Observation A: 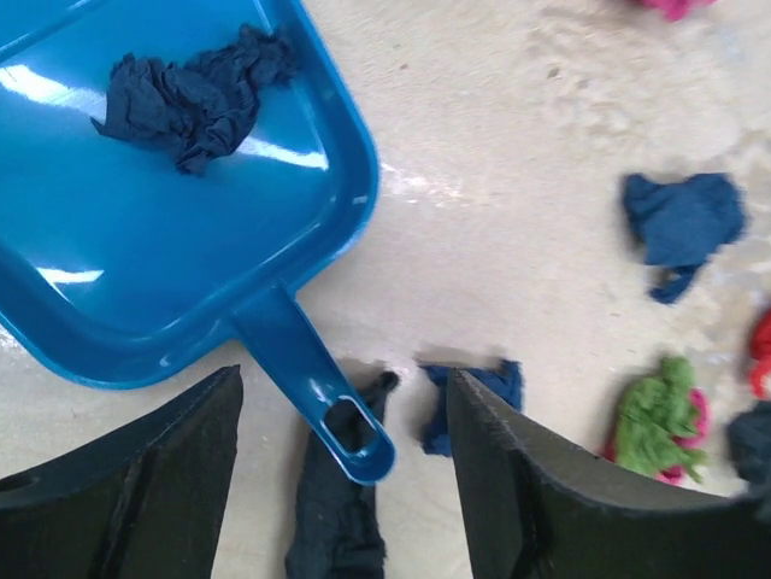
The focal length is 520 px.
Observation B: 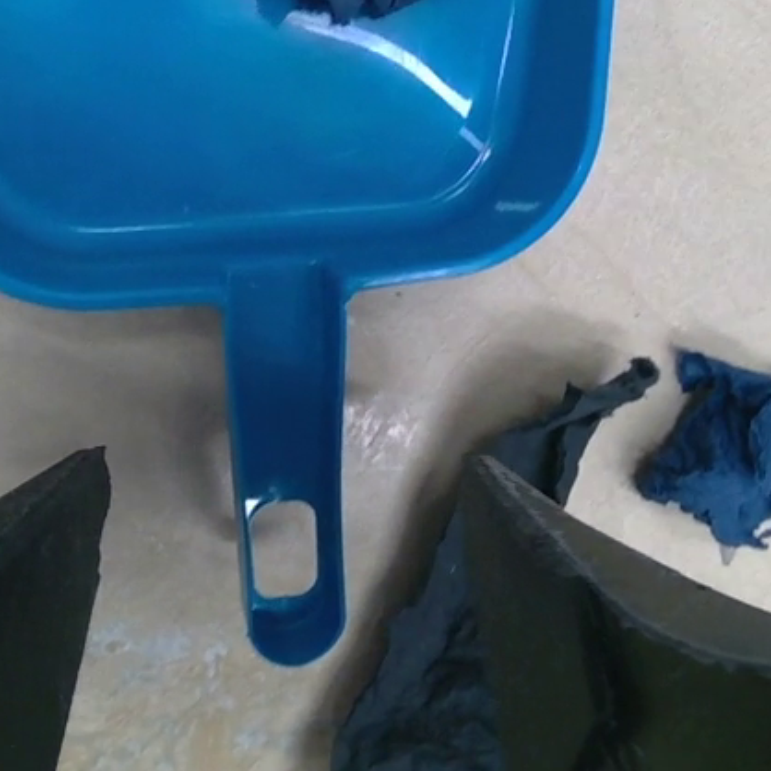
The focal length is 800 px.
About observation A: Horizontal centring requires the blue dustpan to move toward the right.
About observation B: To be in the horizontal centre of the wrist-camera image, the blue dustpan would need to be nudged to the right.
